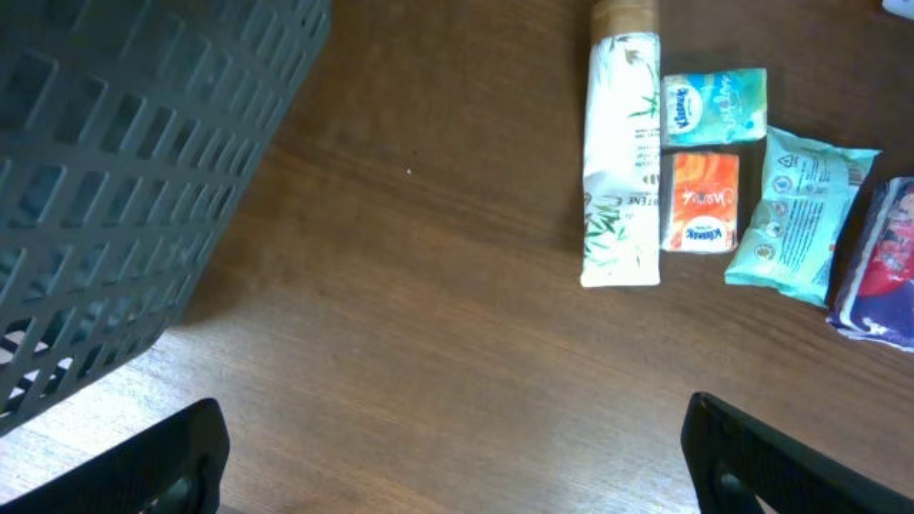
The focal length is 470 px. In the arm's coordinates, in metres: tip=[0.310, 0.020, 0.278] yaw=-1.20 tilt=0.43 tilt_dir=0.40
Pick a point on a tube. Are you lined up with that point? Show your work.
Tube: at (623, 90)
Going straight down, the gripper lands at: (463, 288)
Gap right in the image ≈ 0.112 m
Gap up in the image ≈ 0.147 m
Image right, in the arm's axes = (cos(yaw), sin(yaw)) = (cos(-1.20), sin(-1.20)) = (0.362, -0.932)
Image up, in the arm's axes = (-sin(yaw), cos(yaw)) = (0.932, 0.362)
Move = gap right × image right + gap up × image up = 0.112 × (0.362, -0.932) + 0.147 × (0.932, 0.362) = (0.178, -0.051) m
New position = tip + move = (0.310, 0.020) + (0.178, -0.051) = (0.488, -0.031) m
Length of the move = √(0.178² + (-0.051)²) = 0.185 m
Lined up (within 0.02 m)? 0.185 ≥ 0.02, so no
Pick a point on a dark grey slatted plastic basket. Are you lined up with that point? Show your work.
Dark grey slatted plastic basket: at (150, 84)
Going straight down, the gripper lands at: (463, 288)
Gap right in the image ≈ -0.135 m
Gap up in the image ≈ 0.105 m
Image right, in the arm's axes = (cos(yaw), sin(yaw)) = (cos(-1.20), sin(-1.20)) = (0.362, -0.932)
Image up, in the arm's axes = (-sin(yaw), cos(yaw)) = (0.932, 0.362)
Move = gap right × image right + gap up × image up = -0.135 × (0.362, -0.932) + 0.105 × (0.932, 0.362) = (0.049, 0.164) m
New position = tip + move = (0.310, 0.020) + (0.049, 0.164) = (0.359, 0.184) m
Length of the move = √(0.049² + 0.164²) = 0.171 m
Lined up (within 0.02 m)? 0.171 ≥ 0.02, so no
